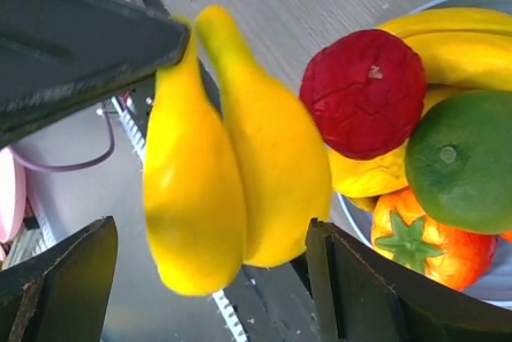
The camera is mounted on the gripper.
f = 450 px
If every pixel's x is replaced by image width minus x, does the green fruit at [486, 160] then sit to the left or right of the red fruit at [363, 91]? left
Swinging the camera to the right, is the red fruit at [363, 91] lost from view earlier or later than the middle of the current shot? later
Looking at this photo's reflection in a mirror, which side of the picture is the green fruit at [486, 160] on, left or right? left
